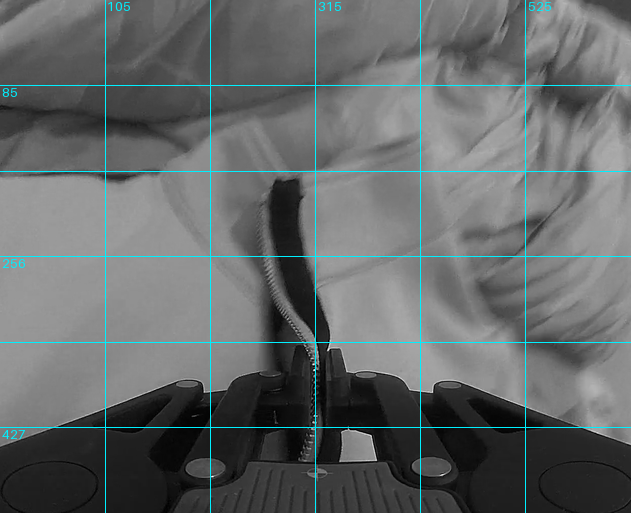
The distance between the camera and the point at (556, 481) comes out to 5.0 centimetres.
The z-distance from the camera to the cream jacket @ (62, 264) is 12.4 centimetres.
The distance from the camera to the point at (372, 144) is 23.7 centimetres.
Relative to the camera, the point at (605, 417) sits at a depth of 49.2 centimetres.
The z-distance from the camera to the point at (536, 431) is 6.6 centimetres.
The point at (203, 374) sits 14.1 centimetres from the camera.
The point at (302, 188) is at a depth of 18.9 centimetres.
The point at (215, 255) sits 18.0 centimetres from the camera.
